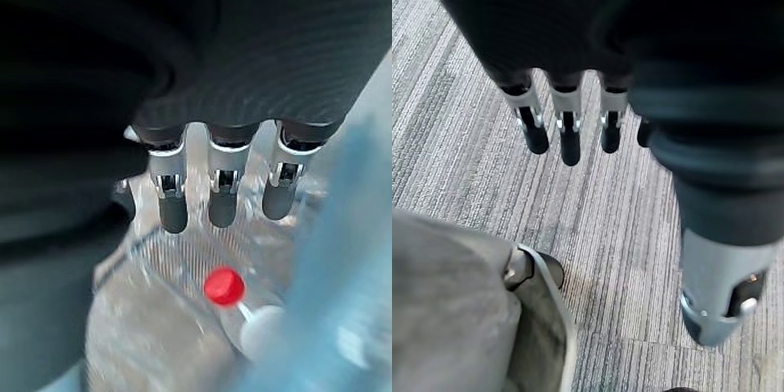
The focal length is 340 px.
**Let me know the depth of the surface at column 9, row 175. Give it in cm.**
4.6 cm

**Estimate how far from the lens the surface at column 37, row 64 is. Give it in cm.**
4.6 cm

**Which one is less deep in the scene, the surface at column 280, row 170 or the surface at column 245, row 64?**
the surface at column 245, row 64

